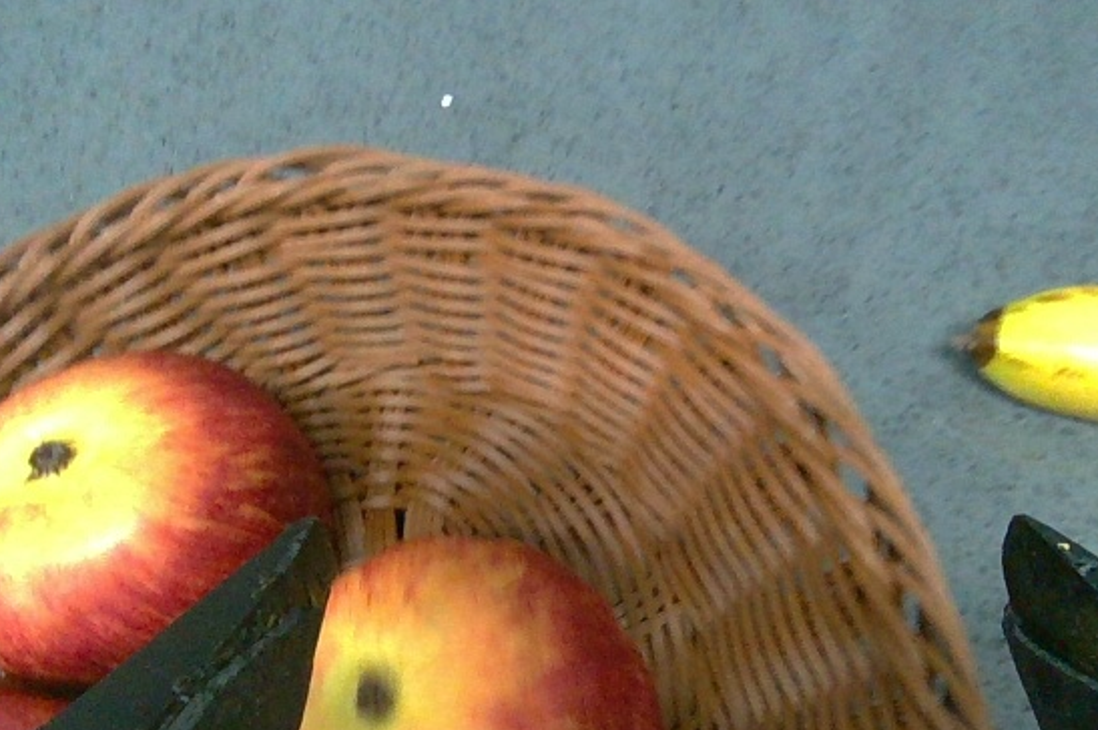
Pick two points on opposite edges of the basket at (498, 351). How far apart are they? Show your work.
Actual span ≈ 21.5 cm
Edge pixels: (71, 220), (978, 690)
Apparent span = √((978 - 71)² + (690 - 220)²) = 1022 px
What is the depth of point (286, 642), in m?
0.09
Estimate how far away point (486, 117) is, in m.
0.29
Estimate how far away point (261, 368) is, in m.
0.21
